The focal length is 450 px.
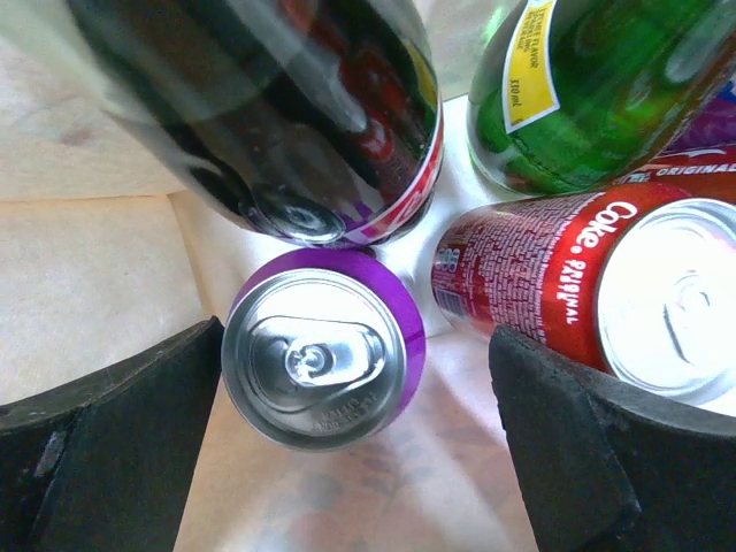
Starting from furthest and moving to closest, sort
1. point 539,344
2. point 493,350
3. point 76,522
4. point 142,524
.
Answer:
1. point 493,350
2. point 539,344
3. point 142,524
4. point 76,522

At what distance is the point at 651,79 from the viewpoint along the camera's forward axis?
0.100 metres

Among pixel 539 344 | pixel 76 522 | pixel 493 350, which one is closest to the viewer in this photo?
pixel 76 522

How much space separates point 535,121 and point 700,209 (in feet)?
0.149

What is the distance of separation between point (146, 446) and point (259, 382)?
0.034 m

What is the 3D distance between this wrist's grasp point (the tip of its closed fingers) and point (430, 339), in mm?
94

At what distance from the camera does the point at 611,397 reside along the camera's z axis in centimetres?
8.5

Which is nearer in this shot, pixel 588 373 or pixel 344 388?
pixel 588 373

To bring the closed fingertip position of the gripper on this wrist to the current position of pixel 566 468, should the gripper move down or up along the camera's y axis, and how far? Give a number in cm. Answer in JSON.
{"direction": "down", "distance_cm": 2.1}

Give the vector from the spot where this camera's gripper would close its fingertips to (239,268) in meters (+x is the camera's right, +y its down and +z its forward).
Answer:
(-0.063, -0.025, 0.096)

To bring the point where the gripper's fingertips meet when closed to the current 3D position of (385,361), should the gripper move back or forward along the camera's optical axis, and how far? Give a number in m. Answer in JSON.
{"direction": "back", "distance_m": 0.028}

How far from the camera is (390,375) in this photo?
0.401 ft

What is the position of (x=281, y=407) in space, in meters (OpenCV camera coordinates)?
(-0.022, 0.036, 0.126)

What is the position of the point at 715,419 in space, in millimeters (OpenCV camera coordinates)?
(59, 23, 74)

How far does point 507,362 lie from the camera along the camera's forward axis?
0.130 metres

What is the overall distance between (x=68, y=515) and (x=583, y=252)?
119 mm

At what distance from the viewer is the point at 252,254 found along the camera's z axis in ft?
0.798

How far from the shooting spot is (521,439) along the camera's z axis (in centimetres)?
11.9

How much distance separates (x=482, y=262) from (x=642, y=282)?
0.053 meters

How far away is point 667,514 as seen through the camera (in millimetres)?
64

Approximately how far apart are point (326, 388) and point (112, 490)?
2.18 inches

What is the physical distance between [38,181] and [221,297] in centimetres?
12.3

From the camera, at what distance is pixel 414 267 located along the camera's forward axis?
23.2 centimetres

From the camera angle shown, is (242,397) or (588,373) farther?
(242,397)

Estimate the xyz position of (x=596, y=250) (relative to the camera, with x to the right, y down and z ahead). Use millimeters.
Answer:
(57, -7, 108)

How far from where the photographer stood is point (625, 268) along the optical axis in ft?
0.345
